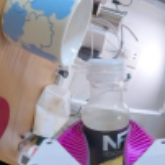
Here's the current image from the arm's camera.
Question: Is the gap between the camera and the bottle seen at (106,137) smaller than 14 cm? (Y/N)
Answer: Y

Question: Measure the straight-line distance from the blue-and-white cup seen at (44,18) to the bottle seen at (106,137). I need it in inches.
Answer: About 4.3 in, straight-line.

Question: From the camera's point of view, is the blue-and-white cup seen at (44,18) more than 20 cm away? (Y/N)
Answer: N

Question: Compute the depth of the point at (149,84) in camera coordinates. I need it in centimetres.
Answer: It's about 53.7 cm away.

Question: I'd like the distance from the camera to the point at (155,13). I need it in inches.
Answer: Somewhere near 20.2 in.

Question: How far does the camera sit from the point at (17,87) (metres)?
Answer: About 0.227 m.

